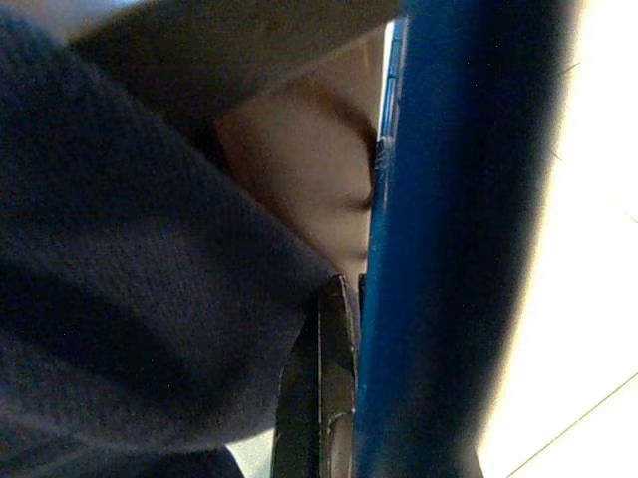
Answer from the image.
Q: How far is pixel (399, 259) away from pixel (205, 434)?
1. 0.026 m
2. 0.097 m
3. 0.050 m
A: 3. 0.050 m
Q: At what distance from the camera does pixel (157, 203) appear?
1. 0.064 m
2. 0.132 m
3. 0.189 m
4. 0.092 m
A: 1. 0.064 m
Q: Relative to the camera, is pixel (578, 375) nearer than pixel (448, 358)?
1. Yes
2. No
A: 2. No
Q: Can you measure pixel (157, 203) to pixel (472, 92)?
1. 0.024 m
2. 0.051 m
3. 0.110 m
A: 2. 0.051 m
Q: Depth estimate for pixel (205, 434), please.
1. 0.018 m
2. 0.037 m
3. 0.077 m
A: 3. 0.077 m
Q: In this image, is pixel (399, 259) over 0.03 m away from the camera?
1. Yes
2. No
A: 1. Yes
